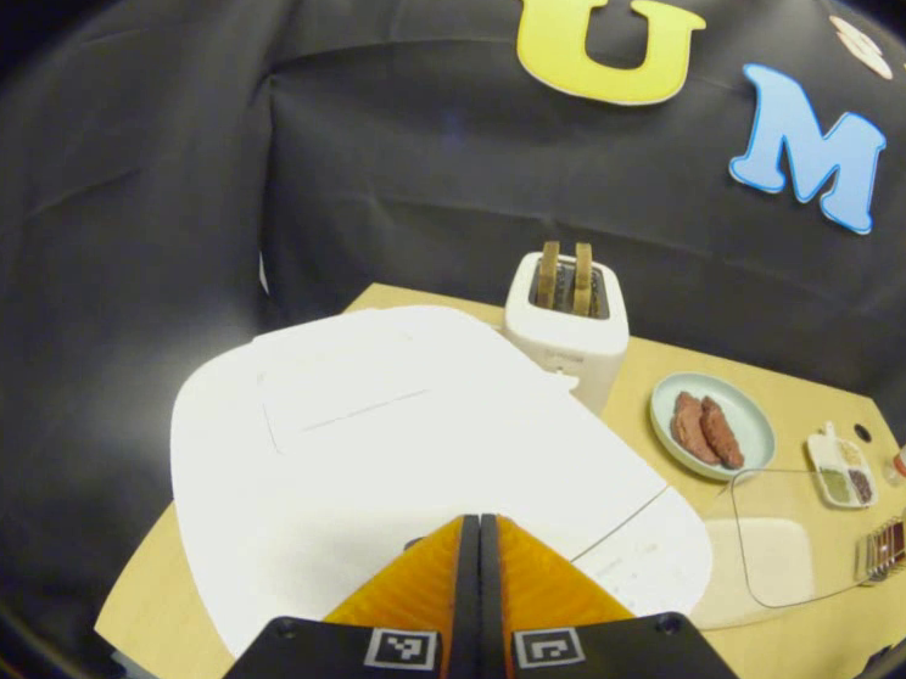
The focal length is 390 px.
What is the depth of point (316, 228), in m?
0.772
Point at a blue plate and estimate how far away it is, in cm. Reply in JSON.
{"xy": [744, 416], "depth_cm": 51.9}
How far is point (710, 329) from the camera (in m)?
0.709
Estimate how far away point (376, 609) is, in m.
0.078
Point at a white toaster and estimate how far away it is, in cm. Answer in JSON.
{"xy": [576, 343], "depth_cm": 38.3}
